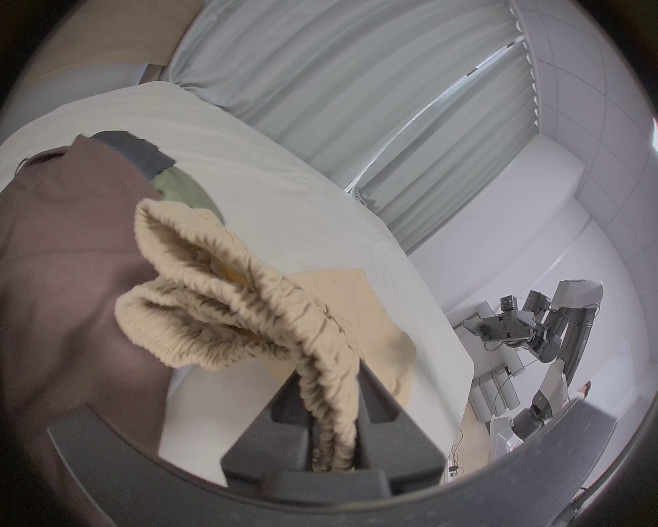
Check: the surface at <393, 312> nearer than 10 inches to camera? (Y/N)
N
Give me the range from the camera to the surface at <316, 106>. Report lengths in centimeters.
approx. 83.2 centimeters
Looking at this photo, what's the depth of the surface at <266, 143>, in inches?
approx. 29.9 inches
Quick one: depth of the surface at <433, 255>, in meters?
approx. 2.041 meters
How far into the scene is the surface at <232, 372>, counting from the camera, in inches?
approx. 5.6 inches
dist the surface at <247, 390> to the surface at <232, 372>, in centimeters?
approx. 2.3 centimeters
